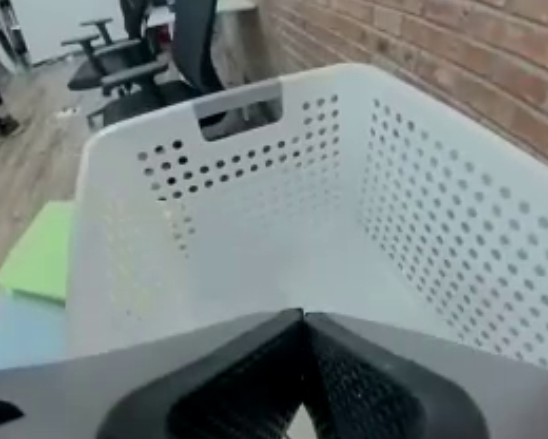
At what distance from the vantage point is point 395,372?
7.3 cm

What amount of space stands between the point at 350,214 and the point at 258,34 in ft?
5.480

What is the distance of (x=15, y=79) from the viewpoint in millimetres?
3364

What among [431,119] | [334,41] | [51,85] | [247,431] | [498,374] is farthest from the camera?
[51,85]

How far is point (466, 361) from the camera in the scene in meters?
0.073

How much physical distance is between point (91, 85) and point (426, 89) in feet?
6.621

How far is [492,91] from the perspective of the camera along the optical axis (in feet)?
1.337

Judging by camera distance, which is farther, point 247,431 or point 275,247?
point 275,247

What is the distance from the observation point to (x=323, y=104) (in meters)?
0.277

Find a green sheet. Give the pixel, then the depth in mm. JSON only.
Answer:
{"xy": [38, 256], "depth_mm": 399}

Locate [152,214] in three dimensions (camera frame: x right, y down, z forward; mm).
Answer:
(-107, -3, 277)

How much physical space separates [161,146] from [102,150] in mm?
47

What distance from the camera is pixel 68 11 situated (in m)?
3.166

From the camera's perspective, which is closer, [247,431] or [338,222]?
[247,431]

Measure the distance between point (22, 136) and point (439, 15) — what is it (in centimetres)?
308.7

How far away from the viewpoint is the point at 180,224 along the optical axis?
0.302m

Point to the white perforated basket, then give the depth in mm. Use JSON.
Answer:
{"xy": [513, 245], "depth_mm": 180}

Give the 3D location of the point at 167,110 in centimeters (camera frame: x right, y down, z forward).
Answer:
(-8.6, -8.3, 23.5)

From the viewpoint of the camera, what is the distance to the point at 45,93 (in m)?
2.850
